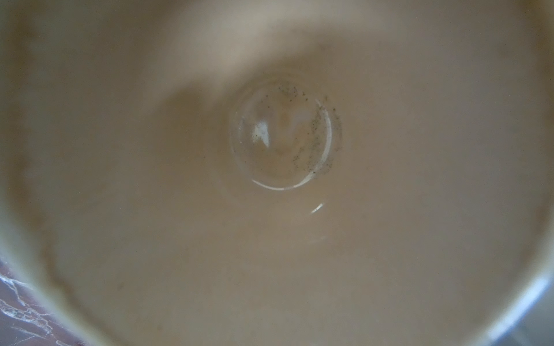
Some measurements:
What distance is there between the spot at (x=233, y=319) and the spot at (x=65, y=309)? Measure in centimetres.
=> 4.3 cm.
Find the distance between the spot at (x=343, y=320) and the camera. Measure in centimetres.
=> 7.0 cm.
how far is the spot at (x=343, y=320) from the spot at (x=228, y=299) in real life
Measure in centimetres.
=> 4.3 cm.
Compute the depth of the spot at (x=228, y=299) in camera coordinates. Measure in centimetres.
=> 5.8 cm.
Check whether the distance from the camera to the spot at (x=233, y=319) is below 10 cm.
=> Yes.
